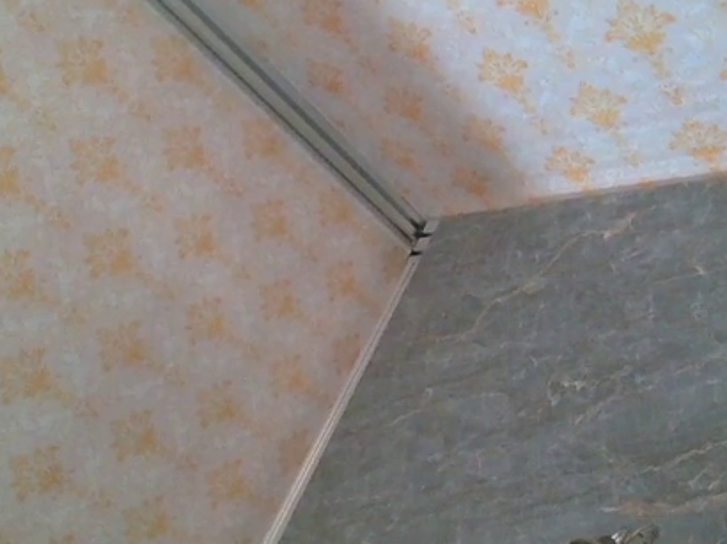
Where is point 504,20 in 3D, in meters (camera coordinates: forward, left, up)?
(0.593, -0.120, 0.212)

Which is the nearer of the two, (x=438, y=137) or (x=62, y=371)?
(x=62, y=371)

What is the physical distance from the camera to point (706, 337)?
50.4 cm

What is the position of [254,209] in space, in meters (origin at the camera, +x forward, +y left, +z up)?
(0.831, 0.125, 0.071)

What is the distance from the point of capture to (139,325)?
0.749 metres

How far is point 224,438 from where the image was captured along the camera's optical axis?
2.621 ft

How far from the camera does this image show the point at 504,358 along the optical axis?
0.647 meters

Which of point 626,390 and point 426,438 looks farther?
point 426,438

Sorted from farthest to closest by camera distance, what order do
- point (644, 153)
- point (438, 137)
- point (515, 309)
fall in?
point (438, 137) → point (515, 309) → point (644, 153)

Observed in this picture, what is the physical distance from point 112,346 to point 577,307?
467 millimetres

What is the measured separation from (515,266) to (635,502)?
1.017 ft

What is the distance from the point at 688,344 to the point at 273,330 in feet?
1.597

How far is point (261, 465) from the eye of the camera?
0.825 metres

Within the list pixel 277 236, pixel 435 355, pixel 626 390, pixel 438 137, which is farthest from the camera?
pixel 277 236

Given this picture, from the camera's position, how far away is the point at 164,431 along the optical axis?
758mm

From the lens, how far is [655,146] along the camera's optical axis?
24.39 inches

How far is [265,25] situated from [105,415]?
439mm

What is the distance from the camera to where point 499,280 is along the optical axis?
2.375ft

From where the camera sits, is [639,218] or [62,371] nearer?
[639,218]

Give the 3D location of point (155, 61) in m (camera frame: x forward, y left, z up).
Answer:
(0.771, 0.217, 0.220)

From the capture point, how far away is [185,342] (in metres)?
0.778

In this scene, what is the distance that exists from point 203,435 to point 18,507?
189 mm

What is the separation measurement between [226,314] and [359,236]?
0.210 m
